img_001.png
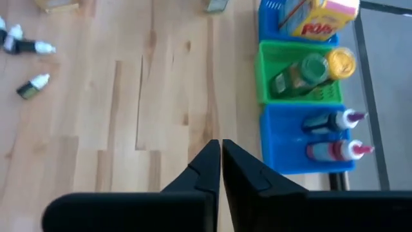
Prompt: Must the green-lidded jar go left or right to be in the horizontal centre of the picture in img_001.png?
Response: left

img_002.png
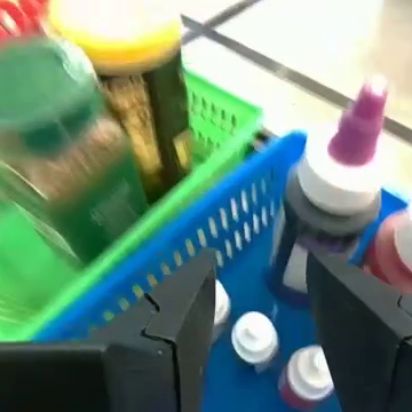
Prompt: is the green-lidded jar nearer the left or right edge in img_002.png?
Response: left

